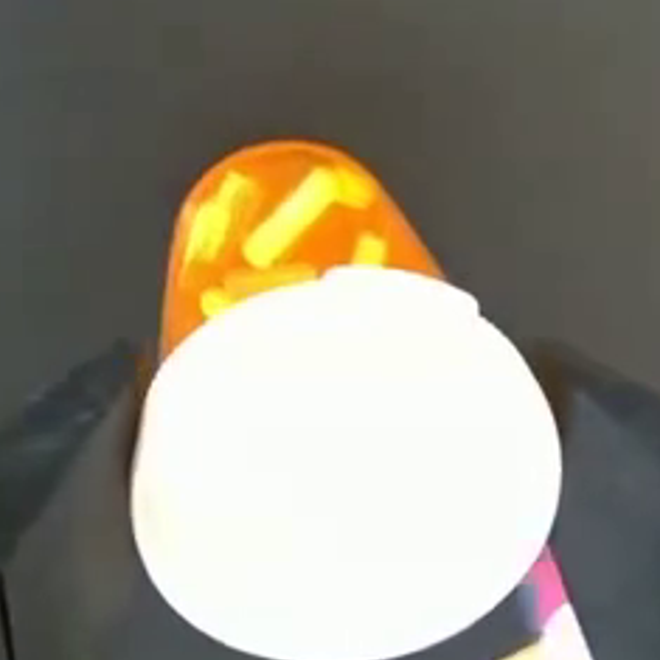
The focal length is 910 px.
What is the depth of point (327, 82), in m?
0.156
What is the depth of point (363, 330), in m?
0.089
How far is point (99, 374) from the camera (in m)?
0.096
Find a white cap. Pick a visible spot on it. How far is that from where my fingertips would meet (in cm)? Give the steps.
Where the fingertips would meet: at (339, 381), depth ≈ 11.0 cm
White cap: at (349, 439), depth ≈ 9.1 cm
Forward = object depth − fingertip depth = 9.1 − 11.0 = -1.9 cm
Right of the fingertips ≈ -0.1 cm
Down from the fingertips ≈ 0.3 cm
Distance = √(forward² + right² + down²) = √((-1.9)² + (-0.1)² + 0.3²) = 1.9 cm
